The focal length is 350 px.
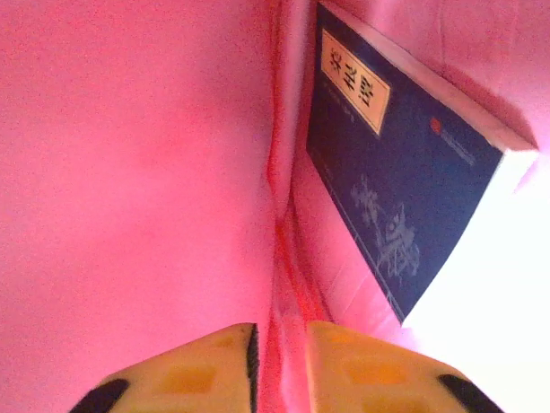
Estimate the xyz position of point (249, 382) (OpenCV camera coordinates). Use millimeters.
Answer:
(-5, 35, 70)

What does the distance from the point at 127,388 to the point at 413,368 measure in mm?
52

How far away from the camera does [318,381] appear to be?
65mm

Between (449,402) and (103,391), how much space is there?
0.188ft

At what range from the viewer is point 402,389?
0.059 meters

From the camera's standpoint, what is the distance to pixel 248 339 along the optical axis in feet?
0.260

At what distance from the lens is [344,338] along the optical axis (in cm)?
7.9

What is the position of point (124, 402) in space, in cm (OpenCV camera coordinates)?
(-2.5, 3.2, 5.7)

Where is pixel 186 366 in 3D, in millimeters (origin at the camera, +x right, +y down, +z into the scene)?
(-18, 33, 71)

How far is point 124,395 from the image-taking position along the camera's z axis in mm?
59

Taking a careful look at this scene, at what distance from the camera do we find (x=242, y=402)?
6.1 centimetres

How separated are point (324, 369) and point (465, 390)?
0.079 feet

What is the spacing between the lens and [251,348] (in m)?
0.077

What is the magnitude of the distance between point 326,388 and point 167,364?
0.031 metres

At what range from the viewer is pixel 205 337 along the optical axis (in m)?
0.081

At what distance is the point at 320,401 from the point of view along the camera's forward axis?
0.062 meters
